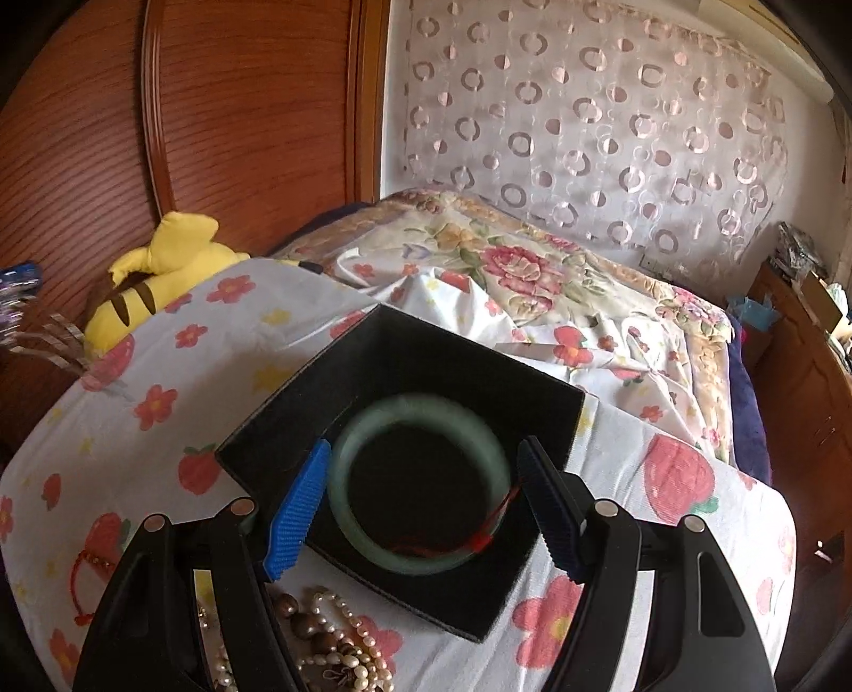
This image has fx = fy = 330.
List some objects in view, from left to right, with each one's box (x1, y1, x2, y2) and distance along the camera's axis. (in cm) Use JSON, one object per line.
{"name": "yellow plush toy", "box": [85, 211, 249, 355], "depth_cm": 46.0}
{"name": "black box", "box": [216, 305, 584, 642], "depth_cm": 18.9}
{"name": "floral blanket", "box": [283, 190, 733, 463], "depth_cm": 69.5}

